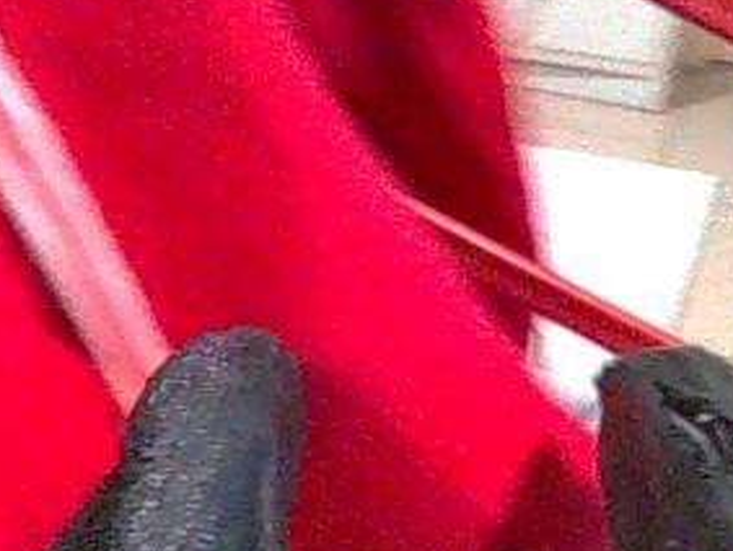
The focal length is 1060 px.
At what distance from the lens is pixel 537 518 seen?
0.366ft

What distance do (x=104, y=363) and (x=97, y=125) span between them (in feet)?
0.09

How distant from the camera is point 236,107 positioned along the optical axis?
11.4 centimetres

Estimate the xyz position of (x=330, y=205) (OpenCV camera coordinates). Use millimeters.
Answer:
(-4, -7, 113)

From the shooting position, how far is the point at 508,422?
0.363 ft

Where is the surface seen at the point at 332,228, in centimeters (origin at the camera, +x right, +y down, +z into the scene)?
(-0.4, -0.5, 11.3)

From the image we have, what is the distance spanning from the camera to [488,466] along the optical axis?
0.360ft

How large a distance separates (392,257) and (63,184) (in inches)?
1.55

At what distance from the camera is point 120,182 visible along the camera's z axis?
0.395ft

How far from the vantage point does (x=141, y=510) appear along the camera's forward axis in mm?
68

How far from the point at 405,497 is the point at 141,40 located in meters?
0.06

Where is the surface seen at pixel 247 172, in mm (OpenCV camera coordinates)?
(-13, -11, 114)

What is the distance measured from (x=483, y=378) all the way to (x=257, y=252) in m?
0.03

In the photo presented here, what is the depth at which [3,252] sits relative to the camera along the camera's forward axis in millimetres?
124

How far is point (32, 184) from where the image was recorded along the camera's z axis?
0.396 ft

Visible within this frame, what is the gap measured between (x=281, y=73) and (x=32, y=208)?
33 mm

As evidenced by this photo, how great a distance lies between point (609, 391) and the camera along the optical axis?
93mm
